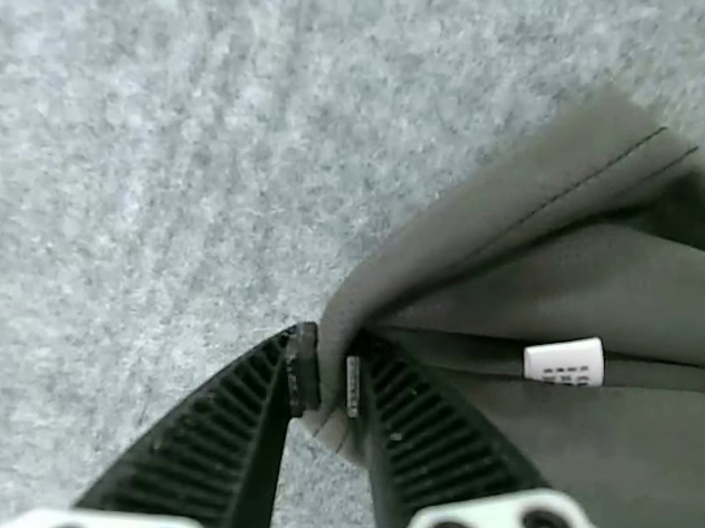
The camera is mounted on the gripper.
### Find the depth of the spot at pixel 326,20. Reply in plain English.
Depth: 11.8 cm.

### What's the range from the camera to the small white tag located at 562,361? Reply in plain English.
I'd estimate 13.6 cm.

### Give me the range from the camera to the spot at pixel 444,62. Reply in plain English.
The camera is 12.2 cm from the spot at pixel 444,62.

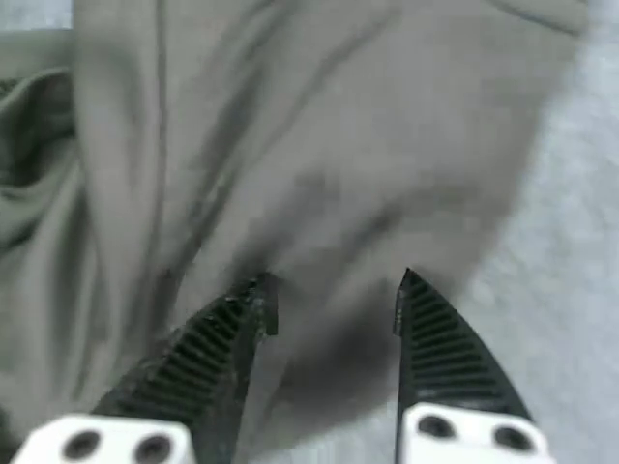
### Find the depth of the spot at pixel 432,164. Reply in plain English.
Depth: 15.0 cm.

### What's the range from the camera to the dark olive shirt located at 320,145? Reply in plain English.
I'd estimate 14.3 cm.

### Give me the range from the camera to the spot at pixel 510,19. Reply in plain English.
The camera is 14.0 cm from the spot at pixel 510,19.

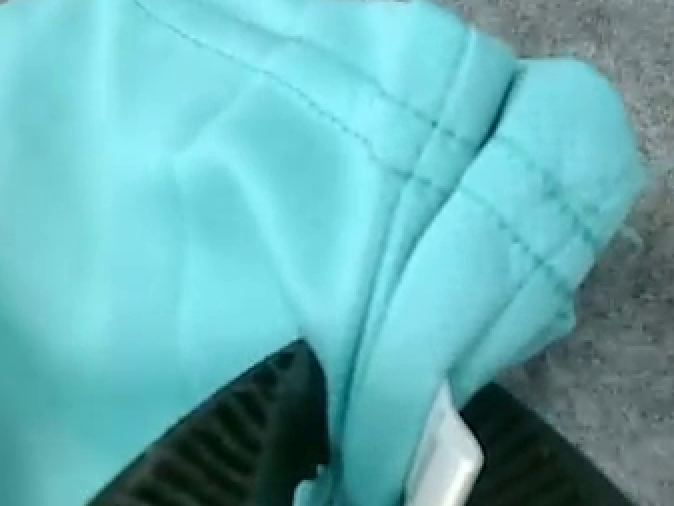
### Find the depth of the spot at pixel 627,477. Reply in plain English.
Depth: 18.1 cm.

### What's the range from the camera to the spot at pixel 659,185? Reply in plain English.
I'd estimate 18.4 cm.

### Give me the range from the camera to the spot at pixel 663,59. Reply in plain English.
The camera is 18.5 cm from the spot at pixel 663,59.

